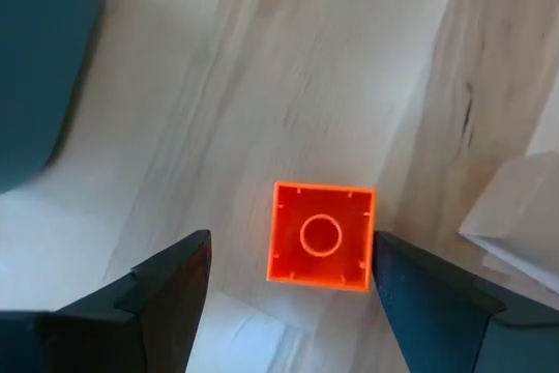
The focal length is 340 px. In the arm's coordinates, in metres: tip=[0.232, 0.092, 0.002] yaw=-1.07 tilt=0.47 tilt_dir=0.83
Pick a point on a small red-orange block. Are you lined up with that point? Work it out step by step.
Small red-orange block: pixel (321, 237)
Spot straight below the gripper: (299, 246)
Offset right in the image ≈ 0.007 m
Offset up in the image ≈ 0.003 m
Image right, in the arm's axes = (cos(yaw), sin(yaw)) = (cos(-1.07), sin(-1.07)) = (0.480, -0.877)
Image up, in the arm's axes = (-sin(yaw), cos(yaw)) = (0.877, 0.480)
Move = offset right × image right + offset up × image up = 0.007 × (0.480, -0.877) + 0.003 × (0.877, 0.480) = (0.006, -0.005) m
New position = tip + move = (0.232, 0.092) + (0.006, -0.005) = (0.238, 0.087) m
Distance to move = √(0.006² + (-0.005)²) = 0.008 m
Lined up (within 0.02 m)? 0.008 < 0.02, so yes
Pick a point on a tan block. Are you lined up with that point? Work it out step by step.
Tan block: pixel (538, 211)
Spot straight below the gripper: (299, 246)
Offset right in the image ≈ 0.068 m
Offset up in the image ≈ 0.011 m
Image right, in the arm's axes = (cos(yaw), sin(yaw)) = (cos(-1.07), sin(-1.07)) = (0.480, -0.877)
Image up, in the arm's axes = (-sin(yaw), cos(yaw)) = (0.877, 0.480)
Move = offset right × image right + offset up × image up = 0.068 × (0.480, -0.877) + 0.011 × (0.877, 0.480) = (0.042, -0.054) m
New position = tip + move = (0.232, 0.092) + (0.042, -0.054) = (0.274, 0.038) m
Distance to move = √(0.042² + (-0.054)²) = 0.068 m
Lined up (within 0.02 m)? 0.068 ≥ 0.02, so no
